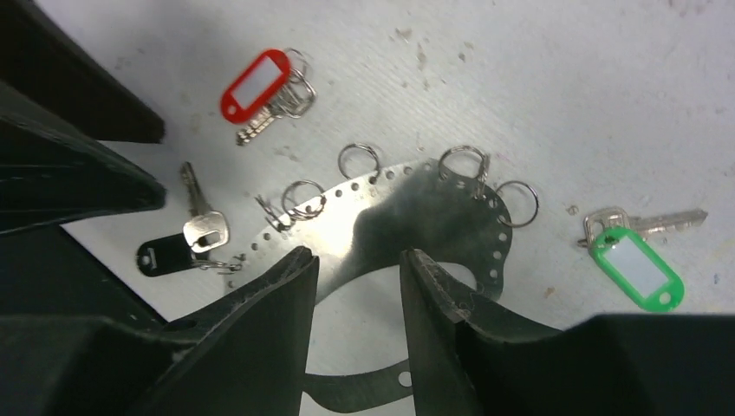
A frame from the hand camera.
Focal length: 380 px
[request] Would you say the untagged silver key near x=205, y=229 is left or right of the gripper?
[reply] left
[request] Would you say the green tag is left or right of the gripper?
[reply] right
[request] Would you say the red-tagged key near x=258, y=82 is left or right of the gripper?
[reply] left
[request] Moving forward 1.9 inches along where it's aimed, does the hand stay short of the red-tagged key near x=258, y=82? Answer yes or no.
[reply] Yes
